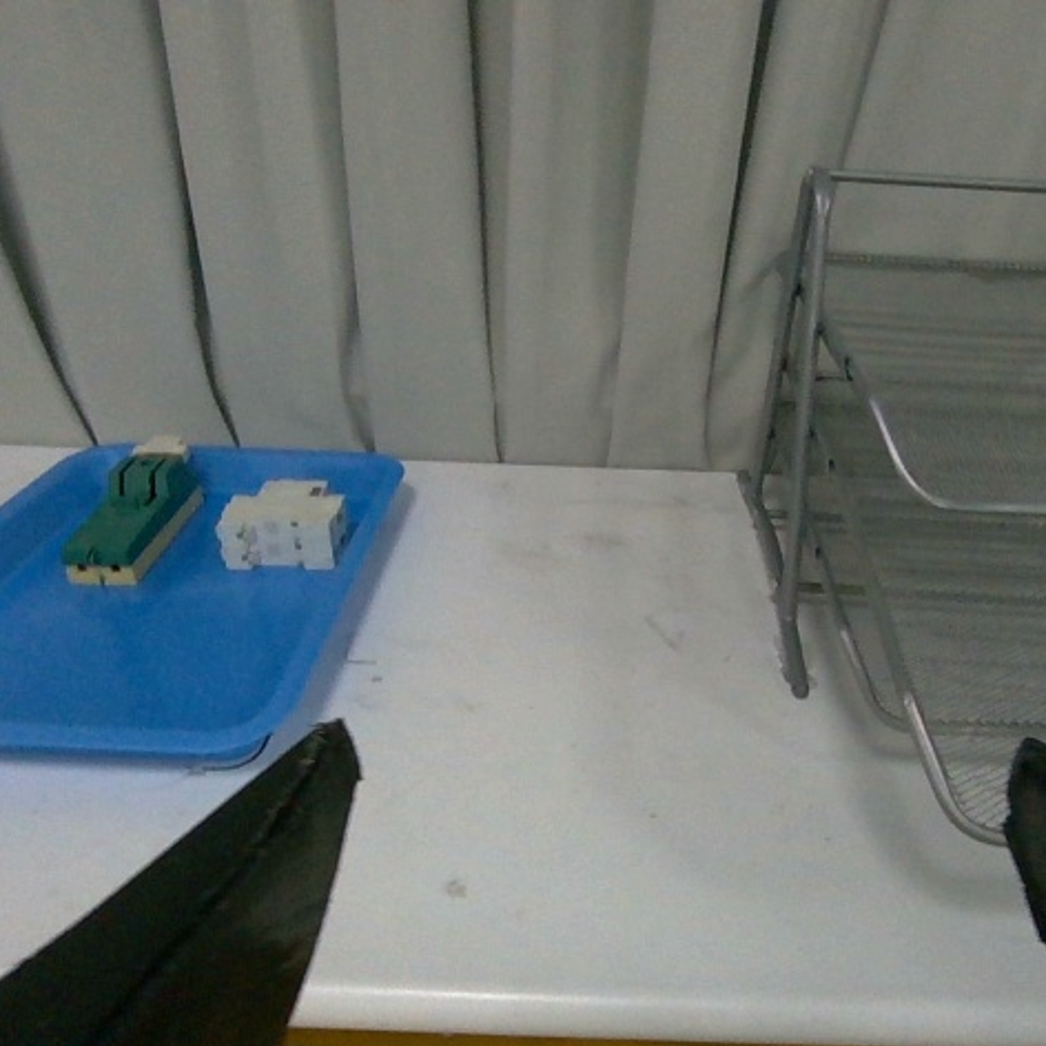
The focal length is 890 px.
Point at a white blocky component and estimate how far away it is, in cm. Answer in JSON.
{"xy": [289, 521], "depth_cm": 59.1}
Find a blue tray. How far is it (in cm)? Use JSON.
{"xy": [3, 654], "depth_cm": 52.0}
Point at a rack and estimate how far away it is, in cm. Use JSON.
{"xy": [909, 486], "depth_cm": 37.9}
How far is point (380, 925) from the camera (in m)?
0.37
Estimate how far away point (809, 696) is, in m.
0.50
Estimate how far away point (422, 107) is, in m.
0.58
